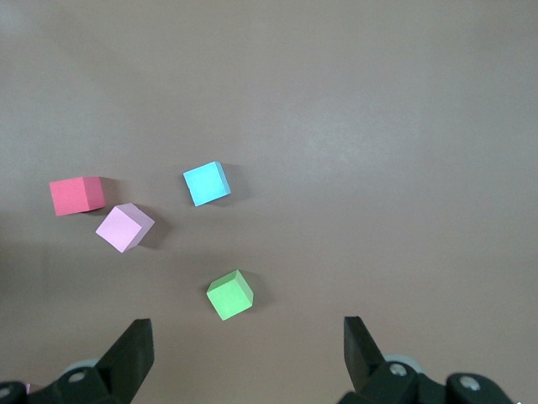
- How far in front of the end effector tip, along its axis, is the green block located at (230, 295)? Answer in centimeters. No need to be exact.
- 40 centimeters
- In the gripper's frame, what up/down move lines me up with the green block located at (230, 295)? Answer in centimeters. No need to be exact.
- 15 centimeters down
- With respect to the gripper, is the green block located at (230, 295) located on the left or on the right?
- left
